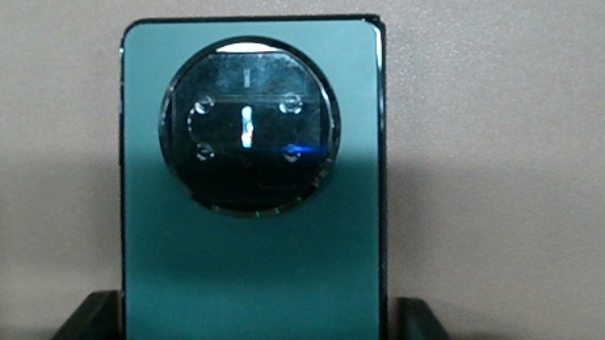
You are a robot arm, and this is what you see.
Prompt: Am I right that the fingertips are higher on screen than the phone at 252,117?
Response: no

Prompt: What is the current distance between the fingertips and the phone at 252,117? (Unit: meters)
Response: 0.075 meters

